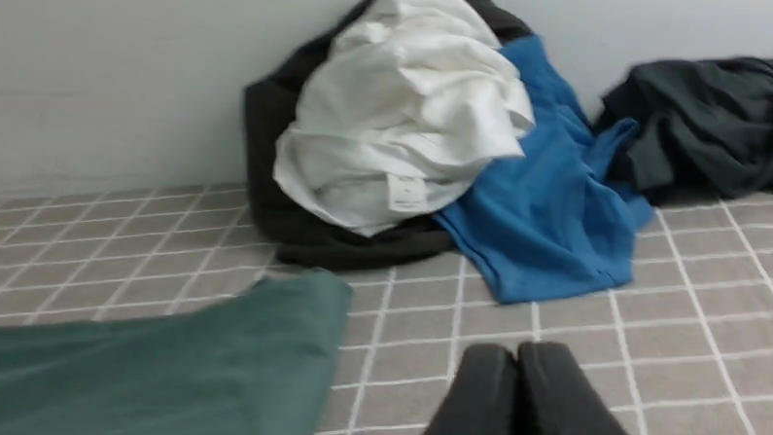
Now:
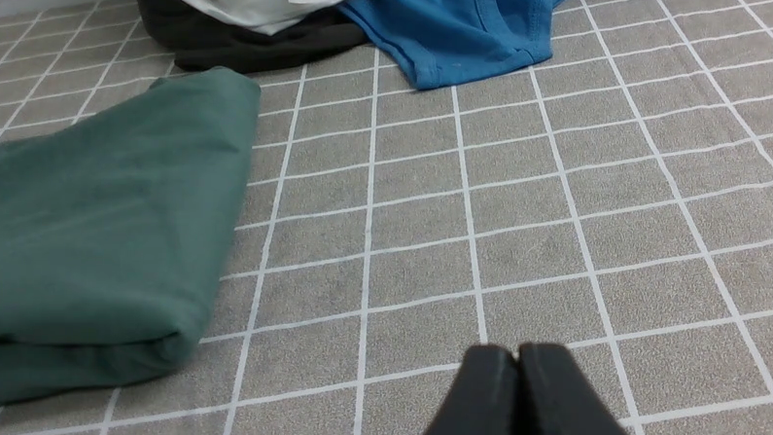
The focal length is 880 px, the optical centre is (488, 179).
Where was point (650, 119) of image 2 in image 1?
[728, 357]
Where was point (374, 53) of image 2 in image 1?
[461, 260]
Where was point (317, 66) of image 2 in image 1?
[406, 269]
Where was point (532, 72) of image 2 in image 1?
[612, 295]
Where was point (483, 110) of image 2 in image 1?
[562, 330]
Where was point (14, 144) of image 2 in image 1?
[115, 325]
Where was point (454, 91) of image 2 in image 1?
[535, 308]
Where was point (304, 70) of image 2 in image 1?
[393, 272]
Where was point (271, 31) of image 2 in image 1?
[369, 233]
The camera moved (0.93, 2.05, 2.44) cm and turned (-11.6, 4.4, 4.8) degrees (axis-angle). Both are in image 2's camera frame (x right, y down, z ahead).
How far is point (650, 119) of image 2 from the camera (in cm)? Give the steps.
Same point in image 1: (728, 357)
Lens distortion: small
Without the rotation = (728, 357) rotated by (11.6, -4.4, -4.8) degrees = (659, 158)
Disparity in y = 158 - 119 = 39 px
Pixels from centre = 158 - 179 = -21 px
Depth = (focal length · move down - pixels from centre · move ahead) / disparity = (880 · 2.05 - (-21) · 2.44) / 39 = (1804 - (-51.24)) / 39 = 1855.24 / 39 = 47.6 cm
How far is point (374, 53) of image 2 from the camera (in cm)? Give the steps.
Same point in image 1: (461, 260)
Lens distortion: small
Without the rotation = (461, 260) rotated by (11.6, -4.4, -4.8) degrees = (392, 86)
Disparity in y = 86 - 53 = 33 px
Pixels from centre = 86 - 179 = -93 px
Depth = (focal length · move down - pixels from centre · move ahead) / disparity = (880 · 2.05 - (-93) · 2.44) / 33 = (1804 - (-226.92)) / 33 = 2030.92 / 33 = 61.5 cm
